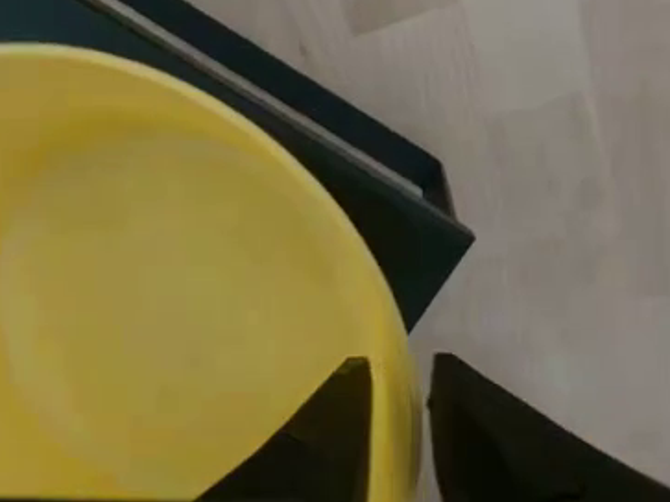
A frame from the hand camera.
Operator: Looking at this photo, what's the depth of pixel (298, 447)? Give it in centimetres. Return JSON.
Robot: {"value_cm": 6.8}
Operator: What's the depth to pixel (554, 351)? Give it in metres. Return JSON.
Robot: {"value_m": 0.283}
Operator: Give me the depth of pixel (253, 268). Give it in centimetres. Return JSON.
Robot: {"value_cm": 13.1}
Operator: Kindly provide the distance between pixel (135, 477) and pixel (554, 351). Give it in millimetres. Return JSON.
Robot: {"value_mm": 209}
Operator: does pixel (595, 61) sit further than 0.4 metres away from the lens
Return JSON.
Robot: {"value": false}
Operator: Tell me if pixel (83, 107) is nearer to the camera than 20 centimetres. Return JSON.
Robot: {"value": true}
